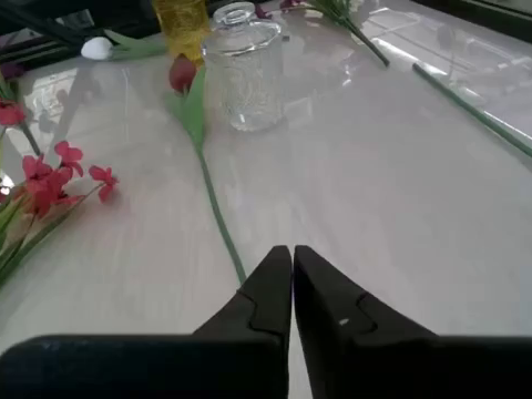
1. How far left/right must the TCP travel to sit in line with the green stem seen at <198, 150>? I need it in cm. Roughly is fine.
6 centimetres to the left.
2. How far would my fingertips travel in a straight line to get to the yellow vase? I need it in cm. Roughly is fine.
42 centimetres.
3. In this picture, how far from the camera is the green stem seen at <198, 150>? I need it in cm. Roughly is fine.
31 centimetres.
